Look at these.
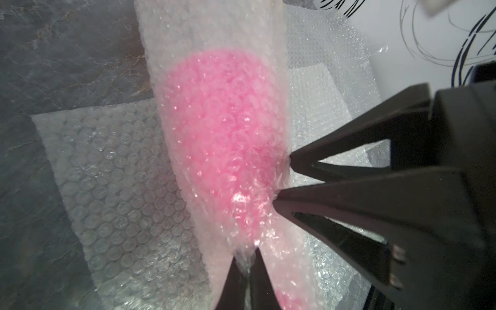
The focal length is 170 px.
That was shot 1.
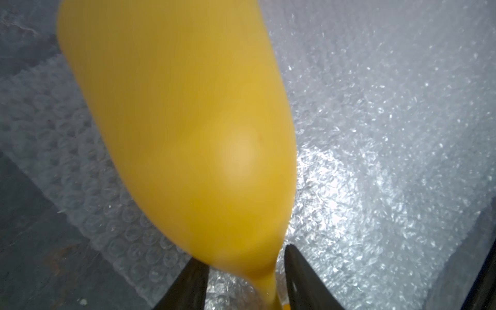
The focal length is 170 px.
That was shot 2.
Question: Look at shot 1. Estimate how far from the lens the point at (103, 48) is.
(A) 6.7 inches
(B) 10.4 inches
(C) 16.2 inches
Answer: A

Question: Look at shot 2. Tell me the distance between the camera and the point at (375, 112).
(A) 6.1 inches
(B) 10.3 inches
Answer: A

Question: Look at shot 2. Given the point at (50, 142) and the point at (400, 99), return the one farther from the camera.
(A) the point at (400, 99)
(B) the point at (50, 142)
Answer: A

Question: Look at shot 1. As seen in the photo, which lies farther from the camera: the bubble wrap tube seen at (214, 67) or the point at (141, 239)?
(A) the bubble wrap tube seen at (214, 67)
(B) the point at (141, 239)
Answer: B

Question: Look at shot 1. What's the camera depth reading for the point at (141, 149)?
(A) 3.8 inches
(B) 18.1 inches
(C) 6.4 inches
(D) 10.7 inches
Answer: C

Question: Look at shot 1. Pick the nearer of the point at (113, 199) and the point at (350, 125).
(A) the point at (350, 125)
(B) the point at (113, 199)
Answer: A

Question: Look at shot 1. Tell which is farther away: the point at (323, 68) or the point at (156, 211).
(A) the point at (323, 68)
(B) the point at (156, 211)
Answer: A

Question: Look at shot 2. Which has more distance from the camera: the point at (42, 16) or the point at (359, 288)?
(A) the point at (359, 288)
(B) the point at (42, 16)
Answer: A

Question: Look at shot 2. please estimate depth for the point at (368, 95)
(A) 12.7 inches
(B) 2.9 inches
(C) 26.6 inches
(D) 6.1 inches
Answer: D

